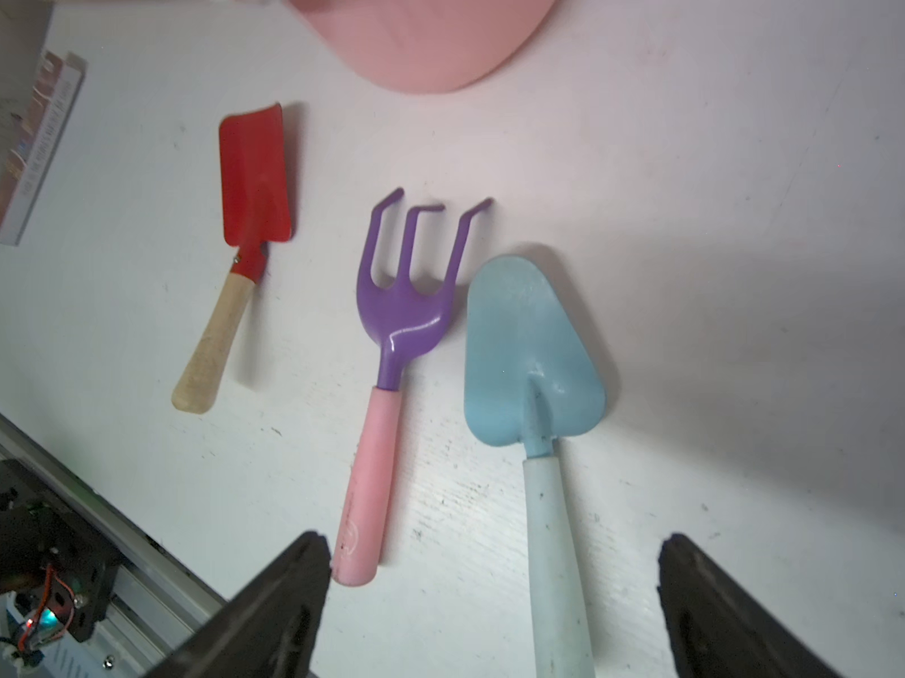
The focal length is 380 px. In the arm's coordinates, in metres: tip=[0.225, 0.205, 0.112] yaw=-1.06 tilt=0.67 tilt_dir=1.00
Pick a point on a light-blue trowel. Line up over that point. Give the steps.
Light-blue trowel: pixel (535, 391)
Going straight down, the gripper lands at: (556, 475)
Gap right in the image ≈ -0.010 m
Gap up in the image ≈ 0.037 m
Image right, in the arm's axes = (cos(yaw), sin(yaw)) = (cos(-1.06), sin(-1.06)) = (0.489, -0.872)
Image up, in the arm's axes = (-sin(yaw), cos(yaw)) = (0.872, 0.489)
Move = gap right · image right + gap up · image up = -0.010 · (0.489, -0.872) + 0.037 · (0.872, 0.489) = (0.027, 0.027) m
New position = tip + move = (0.225, 0.205) + (0.027, 0.027) = (0.252, 0.232) m
Length of the move = √(0.027² + 0.027²) = 0.038 m
Lined up already (within 0.02 m)? 0.038 ≥ 0.02, so no
